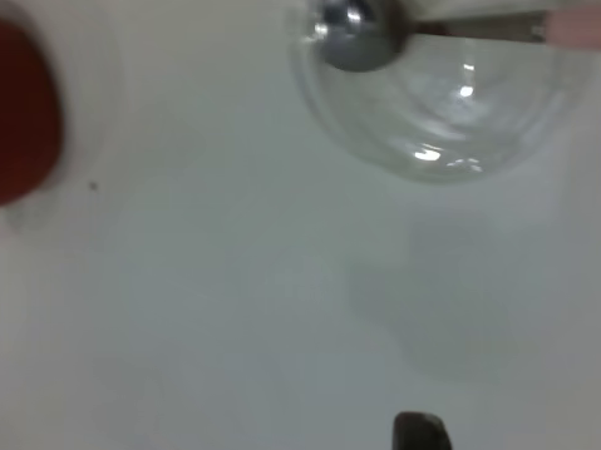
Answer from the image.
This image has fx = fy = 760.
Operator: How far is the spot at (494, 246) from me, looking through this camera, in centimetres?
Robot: 23.3 centimetres
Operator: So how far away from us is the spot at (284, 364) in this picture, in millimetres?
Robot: 309 millimetres
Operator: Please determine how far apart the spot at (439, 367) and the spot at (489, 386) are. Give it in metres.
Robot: 0.019 metres
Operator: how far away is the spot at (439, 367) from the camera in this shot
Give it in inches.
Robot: 10.3 inches
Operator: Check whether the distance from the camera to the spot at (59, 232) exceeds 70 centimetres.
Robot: no
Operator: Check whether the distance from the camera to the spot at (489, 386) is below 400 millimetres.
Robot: yes
